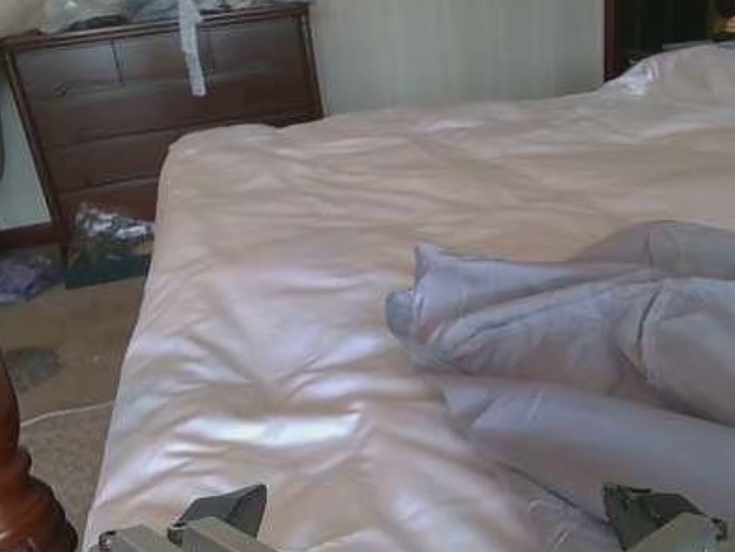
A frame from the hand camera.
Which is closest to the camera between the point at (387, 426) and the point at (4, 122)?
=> point at (387, 426)
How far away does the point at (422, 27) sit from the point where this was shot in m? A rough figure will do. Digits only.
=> 3.6
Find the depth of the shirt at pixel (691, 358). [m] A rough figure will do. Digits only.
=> 0.4
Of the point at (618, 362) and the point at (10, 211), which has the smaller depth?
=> point at (618, 362)
